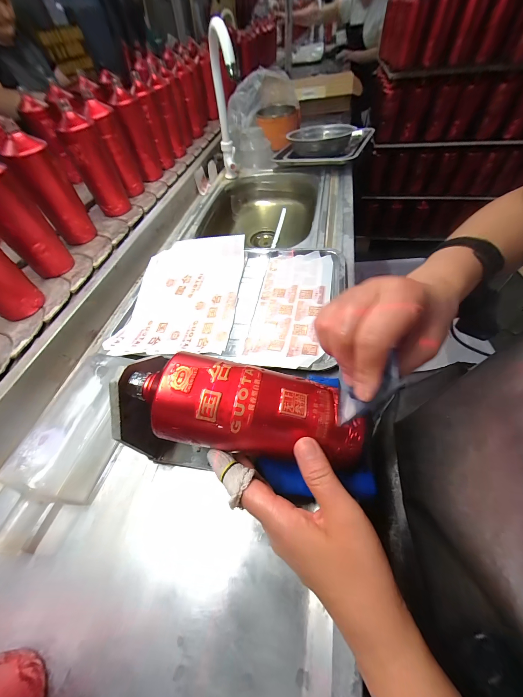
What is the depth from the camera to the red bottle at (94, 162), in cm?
60.0
